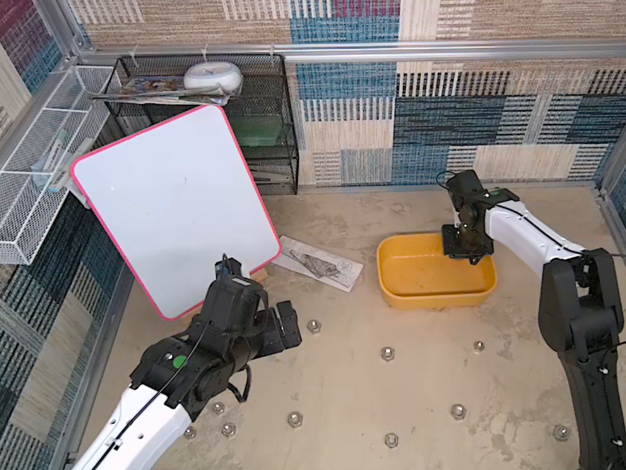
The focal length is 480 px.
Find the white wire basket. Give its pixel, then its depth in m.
(11, 221), 0.716 m
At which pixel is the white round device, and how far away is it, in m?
(219, 76), 0.904 m
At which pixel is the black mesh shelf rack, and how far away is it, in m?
(252, 90), 1.044 m
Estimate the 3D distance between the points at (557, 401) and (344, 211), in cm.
63.1
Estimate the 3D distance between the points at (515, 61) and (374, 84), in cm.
30.1
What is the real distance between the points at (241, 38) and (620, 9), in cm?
73.7
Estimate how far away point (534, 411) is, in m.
0.876
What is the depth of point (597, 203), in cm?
121.7
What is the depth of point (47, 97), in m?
0.847
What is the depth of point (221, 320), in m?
0.551
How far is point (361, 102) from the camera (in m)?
1.081
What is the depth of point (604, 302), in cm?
63.2
